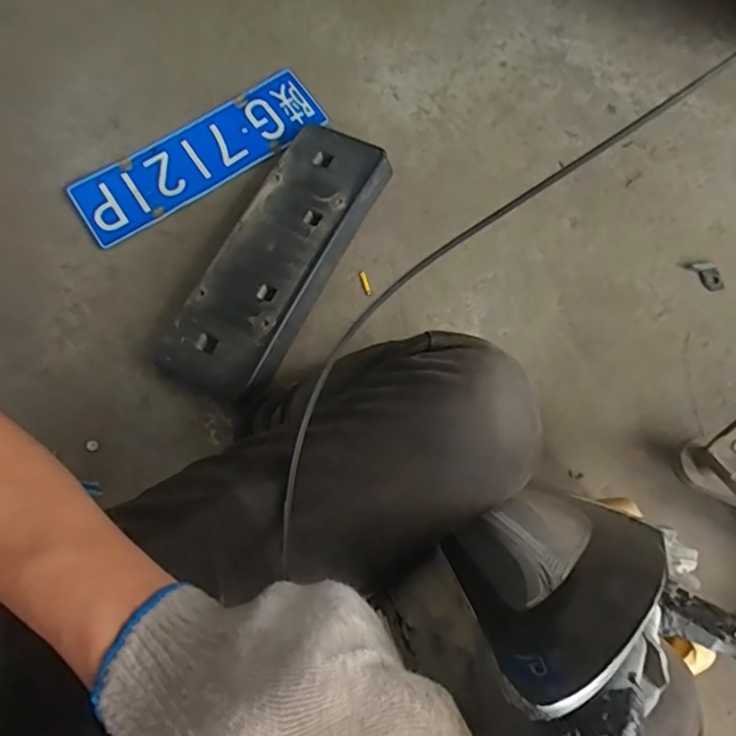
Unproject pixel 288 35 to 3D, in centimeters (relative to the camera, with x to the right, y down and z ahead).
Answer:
(-15.4, -64.8, 104.2)

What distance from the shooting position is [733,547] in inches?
28.95

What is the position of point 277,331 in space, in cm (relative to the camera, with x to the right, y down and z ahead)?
(-13.1, -5.2, 77.0)

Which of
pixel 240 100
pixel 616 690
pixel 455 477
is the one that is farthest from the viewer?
pixel 240 100

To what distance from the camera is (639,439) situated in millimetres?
772

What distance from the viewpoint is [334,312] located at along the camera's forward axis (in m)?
0.818

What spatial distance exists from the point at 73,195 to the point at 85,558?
844mm

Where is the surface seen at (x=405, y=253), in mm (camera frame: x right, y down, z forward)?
(60, -187, 869)

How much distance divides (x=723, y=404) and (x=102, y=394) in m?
0.918

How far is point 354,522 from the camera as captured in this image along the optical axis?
1.017 feet

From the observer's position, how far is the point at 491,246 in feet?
2.798

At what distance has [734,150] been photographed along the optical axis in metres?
0.913

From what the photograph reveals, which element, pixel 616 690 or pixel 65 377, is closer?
pixel 616 690

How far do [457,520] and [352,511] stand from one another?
0.064 meters

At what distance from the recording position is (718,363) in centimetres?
80.4

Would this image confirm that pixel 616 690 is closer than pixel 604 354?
Yes

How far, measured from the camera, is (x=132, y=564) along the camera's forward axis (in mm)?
246

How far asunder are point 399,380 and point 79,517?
0.194 metres

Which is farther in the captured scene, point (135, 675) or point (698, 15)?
point (698, 15)

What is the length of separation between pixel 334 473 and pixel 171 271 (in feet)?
2.251

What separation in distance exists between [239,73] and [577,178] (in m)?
0.665

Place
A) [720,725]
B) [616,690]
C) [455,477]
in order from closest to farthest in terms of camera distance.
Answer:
[616,690] → [455,477] → [720,725]

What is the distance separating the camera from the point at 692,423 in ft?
2.531
